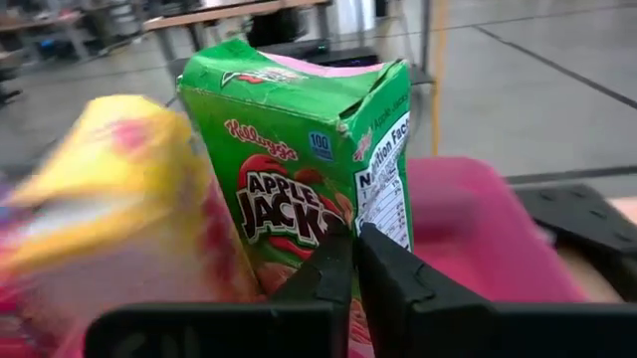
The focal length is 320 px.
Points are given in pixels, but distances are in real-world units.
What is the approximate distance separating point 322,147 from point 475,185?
0.436 feet

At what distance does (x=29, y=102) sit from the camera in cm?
380.3

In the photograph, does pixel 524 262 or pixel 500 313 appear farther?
pixel 524 262

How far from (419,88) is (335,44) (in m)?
0.776

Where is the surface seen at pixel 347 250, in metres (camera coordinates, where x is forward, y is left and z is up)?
(0.082, -0.007, -0.018)

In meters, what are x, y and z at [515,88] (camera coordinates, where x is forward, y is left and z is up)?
(2.429, -1.485, 0.704)

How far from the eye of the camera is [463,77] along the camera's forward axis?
2737 mm

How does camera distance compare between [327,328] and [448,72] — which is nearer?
[327,328]

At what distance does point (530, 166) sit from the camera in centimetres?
163.0

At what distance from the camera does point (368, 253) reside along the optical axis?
0.083 m

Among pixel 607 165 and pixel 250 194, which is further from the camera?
pixel 607 165

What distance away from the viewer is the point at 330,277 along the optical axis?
6.6 centimetres

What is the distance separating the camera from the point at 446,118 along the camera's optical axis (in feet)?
7.112

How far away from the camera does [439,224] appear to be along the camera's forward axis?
0.199m

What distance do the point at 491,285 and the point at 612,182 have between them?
1782mm

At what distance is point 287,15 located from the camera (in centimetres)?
231.7

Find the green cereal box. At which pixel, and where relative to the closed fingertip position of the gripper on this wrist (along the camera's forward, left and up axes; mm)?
[310, 164], offset (-13, 14, 23)

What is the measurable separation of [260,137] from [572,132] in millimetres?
2288
